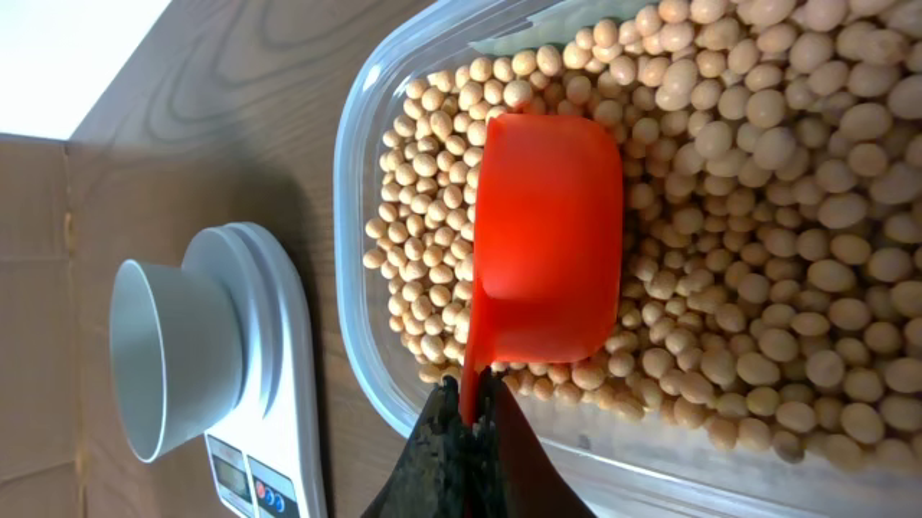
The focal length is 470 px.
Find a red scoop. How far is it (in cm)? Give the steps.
Location: (549, 220)
Edges: (474, 266), (619, 278)
Size in pixels = √((619 - 474)² + (278 - 266)²) = 145 px
Real size ≈ 3.1 cm
Distance from the camera = focal length × real size / size in pixels = 470 × 3.1 / 145 = 10.0 cm
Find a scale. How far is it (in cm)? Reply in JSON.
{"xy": [261, 439], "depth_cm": 30.8}
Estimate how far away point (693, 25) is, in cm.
9.7
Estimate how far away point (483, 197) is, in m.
0.095
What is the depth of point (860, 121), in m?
0.080
